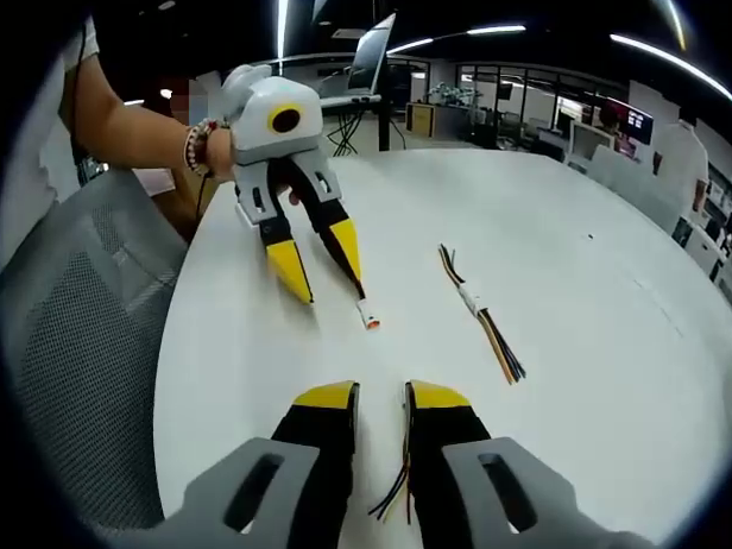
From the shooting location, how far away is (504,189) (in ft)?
1.370

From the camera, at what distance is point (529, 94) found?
127.43 inches

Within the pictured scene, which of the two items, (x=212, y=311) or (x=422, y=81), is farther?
(x=422, y=81)

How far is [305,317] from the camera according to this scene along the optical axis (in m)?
0.204

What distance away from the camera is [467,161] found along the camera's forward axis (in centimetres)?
56.0

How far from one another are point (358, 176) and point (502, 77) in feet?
18.651

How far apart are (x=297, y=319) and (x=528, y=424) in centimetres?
19.5

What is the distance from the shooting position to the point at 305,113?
16.7cm

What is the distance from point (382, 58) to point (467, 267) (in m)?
0.548

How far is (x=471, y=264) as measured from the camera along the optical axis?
24.7 cm

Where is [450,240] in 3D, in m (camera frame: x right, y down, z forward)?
(0.099, -0.040, 0.282)

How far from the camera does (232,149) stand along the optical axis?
17.7cm

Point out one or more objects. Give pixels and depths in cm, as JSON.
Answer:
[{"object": "white plug", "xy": [368, 316], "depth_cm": 20.1}]

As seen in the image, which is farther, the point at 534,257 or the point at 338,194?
the point at 534,257

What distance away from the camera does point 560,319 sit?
183mm

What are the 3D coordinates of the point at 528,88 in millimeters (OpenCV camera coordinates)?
(3200, -3750, 3186)

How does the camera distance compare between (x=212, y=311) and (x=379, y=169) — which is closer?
(x=212, y=311)

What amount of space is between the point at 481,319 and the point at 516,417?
8.7 centimetres
